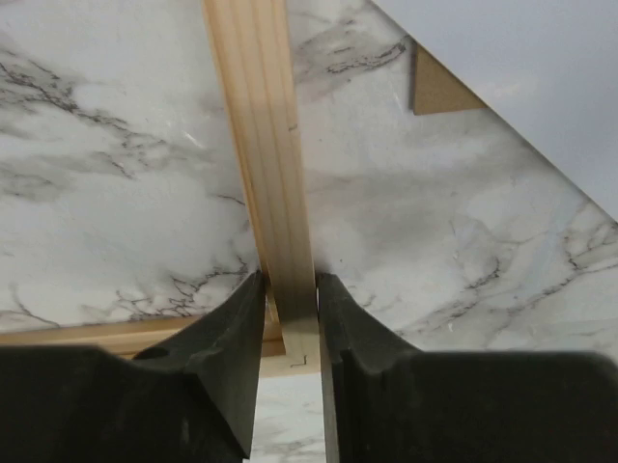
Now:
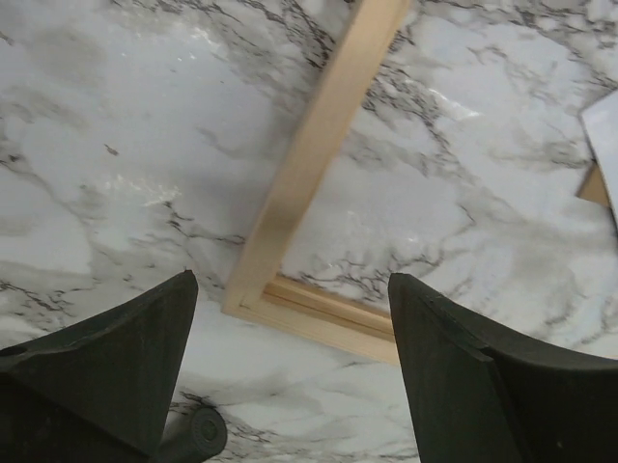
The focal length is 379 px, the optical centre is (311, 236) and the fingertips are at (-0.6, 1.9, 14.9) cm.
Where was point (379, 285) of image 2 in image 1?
[187, 311]
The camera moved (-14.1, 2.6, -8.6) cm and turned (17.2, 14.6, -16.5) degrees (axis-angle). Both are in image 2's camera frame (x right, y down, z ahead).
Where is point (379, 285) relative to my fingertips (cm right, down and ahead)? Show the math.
In image 1: (187, 311)
Lens distortion: small
Corrected for the turn = (187, 311) rotated by (-17.2, -14.6, 16.5) degrees = (6, 394)
Shift in x = 6 - 379 = -373 px
Pixels from centre = 6 - 311 = -305 px
Depth = (focal length * move right - pixels from centre * move ahead) / shift = (379 * (-14.1) - (-305) * (-8.6)) / (-373) = (-5343.9 - 2623) / (-373) = -7966.9 / (-373) = 21.4 cm
Right of the camera = (x - centre x) * depth / focal length = (379 - 311) * 21.4 / 379 = 3.8 cm
Down from the camera = (y - centre y) * depth / focal length = (285 - 236) * 21.4 / 379 = 2.8 cm
Offset = (right, down, depth) - fingertips = (3.8, 2.8, 21.4) - (-0.6, 1.9, 14.9) = (4.4, 0.9, 6.5) cm
Would closing now pinch that exact spot? no
